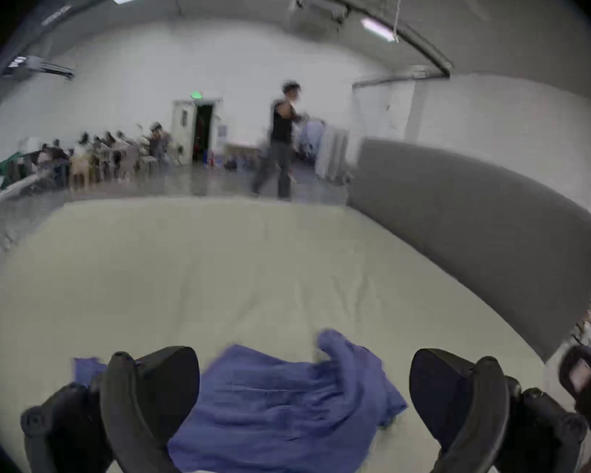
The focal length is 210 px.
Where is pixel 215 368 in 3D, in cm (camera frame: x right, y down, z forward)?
(-12.6, 19.7, 25.7)

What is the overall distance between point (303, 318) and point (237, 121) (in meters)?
7.18

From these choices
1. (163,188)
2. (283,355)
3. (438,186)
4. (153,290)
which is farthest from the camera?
(163,188)

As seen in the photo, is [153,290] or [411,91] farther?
[411,91]

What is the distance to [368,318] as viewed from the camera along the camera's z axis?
0.43 meters

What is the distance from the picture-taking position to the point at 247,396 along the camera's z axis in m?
0.23

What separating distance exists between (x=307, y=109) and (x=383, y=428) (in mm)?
8017

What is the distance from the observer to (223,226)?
2.473 feet

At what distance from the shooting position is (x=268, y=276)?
519mm

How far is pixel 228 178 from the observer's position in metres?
4.74

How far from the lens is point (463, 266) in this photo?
63.5cm

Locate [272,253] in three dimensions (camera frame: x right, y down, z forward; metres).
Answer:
(-0.070, 0.052, 0.629)

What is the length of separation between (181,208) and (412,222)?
1.10 m

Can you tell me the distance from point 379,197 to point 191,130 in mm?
6798

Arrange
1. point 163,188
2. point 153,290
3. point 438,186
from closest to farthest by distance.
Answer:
point 153,290 → point 438,186 → point 163,188

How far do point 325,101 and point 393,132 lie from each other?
303.4cm

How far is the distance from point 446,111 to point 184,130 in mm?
9103

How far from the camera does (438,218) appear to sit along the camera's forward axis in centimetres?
76.1

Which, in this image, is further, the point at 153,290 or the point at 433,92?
the point at 433,92

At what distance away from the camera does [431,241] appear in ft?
2.61

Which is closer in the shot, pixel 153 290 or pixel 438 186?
pixel 153 290

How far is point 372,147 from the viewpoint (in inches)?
45.77

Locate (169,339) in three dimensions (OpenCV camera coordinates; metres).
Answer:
(-0.227, 0.175, 0.290)
